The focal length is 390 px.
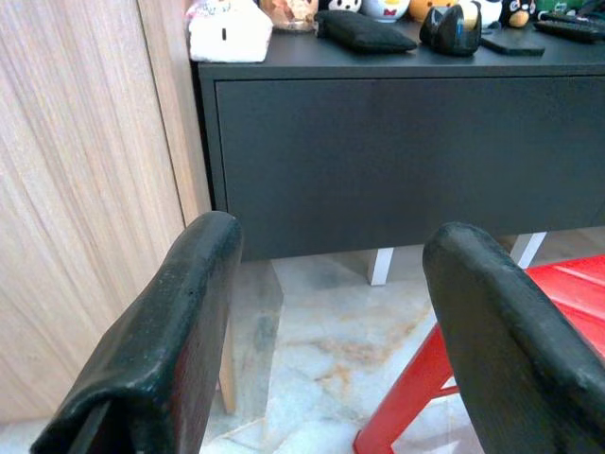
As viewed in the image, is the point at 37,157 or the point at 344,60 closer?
the point at 37,157

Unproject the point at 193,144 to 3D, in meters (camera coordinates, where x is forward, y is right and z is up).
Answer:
(0.441, -0.128, 0.092)

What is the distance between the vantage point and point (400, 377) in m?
0.526

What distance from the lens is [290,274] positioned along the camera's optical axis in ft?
3.318

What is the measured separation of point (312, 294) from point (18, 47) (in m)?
0.777

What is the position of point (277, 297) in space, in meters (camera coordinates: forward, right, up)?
(0.950, -0.068, -0.179)

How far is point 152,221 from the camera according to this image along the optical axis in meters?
0.409

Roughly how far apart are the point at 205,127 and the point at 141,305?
1.685 feet

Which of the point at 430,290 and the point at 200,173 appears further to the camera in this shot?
the point at 200,173

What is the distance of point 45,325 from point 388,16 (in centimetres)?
79.8

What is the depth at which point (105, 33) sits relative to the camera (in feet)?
0.954

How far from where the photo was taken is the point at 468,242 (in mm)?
90

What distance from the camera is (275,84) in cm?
51.6

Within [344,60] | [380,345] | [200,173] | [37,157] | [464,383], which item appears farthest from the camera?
[380,345]

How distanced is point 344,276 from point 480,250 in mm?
940

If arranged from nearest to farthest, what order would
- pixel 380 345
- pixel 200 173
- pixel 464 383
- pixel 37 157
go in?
pixel 464 383 → pixel 37 157 → pixel 200 173 → pixel 380 345

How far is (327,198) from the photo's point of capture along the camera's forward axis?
651mm

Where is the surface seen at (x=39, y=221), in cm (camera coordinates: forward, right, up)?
(38.3, -26.5, 0.3)

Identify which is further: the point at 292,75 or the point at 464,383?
the point at 292,75

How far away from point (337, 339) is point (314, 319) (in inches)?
2.90

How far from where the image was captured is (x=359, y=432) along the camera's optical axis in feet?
2.214

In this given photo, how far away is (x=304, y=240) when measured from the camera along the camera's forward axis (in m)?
0.703

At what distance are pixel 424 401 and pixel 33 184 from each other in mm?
488
